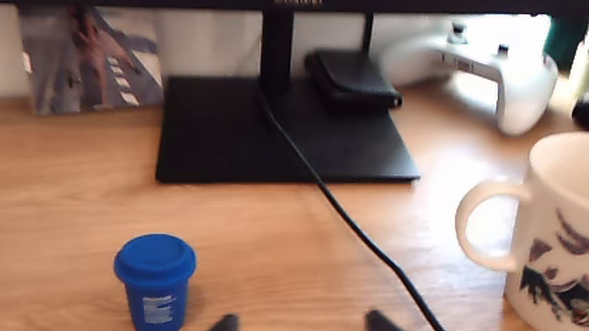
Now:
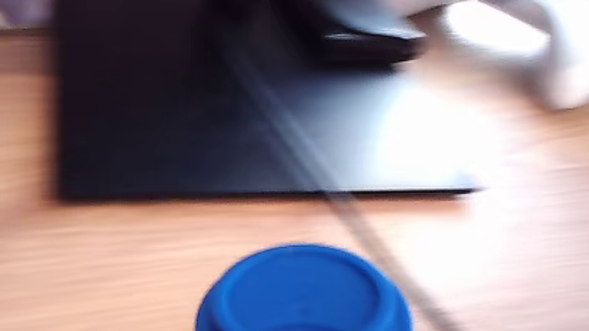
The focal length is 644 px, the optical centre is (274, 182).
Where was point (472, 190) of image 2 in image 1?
[416, 179]
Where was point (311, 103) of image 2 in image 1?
[317, 135]
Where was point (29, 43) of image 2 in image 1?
[152, 112]
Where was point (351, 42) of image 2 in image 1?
[348, 98]
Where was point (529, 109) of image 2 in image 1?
[487, 137]
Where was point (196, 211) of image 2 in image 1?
[234, 188]
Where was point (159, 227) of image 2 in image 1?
[212, 194]
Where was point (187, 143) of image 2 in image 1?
[233, 155]
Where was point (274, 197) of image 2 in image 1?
[282, 182]
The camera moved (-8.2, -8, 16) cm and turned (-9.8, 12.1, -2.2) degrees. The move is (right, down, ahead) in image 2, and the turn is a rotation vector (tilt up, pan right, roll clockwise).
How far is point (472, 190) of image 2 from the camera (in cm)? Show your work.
Same point in image 1: (416, 179)
Lens distortion: small
Corrected for the turn = (416, 179) rotated by (9.8, -12.1, 2.2) degrees = (281, 72)
Shift in x = 281 - 472 = -191 px
Pixels from centre = 281 - 274 = 7 px
Depth = (focal length * move right - pixels from centre * move ahead) / shift = (644 * (-8.2) - 7 * 16) / (-191) = (-5280.8 - 112) / (-191) = -5392.8 / (-191) = 28.2 cm
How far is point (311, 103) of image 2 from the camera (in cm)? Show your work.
Same point in image 1: (317, 135)
Lens distortion: small
Corrected for the turn = (317, 135) rotated by (9.8, -12.1, 2.2) degrees = (183, 20)
Shift in x = 183 - 311 = -128 px
Pixels from centre = 183 - 274 = -91 px
Depth = (focal length * move right - pixels from centre * move ahead) / shift = (644 * (-8.2) - (-91) * 16) / (-128) = (-5280.8 - (-1456)) / (-128) = -3824.8 / (-128) = 29.9 cm
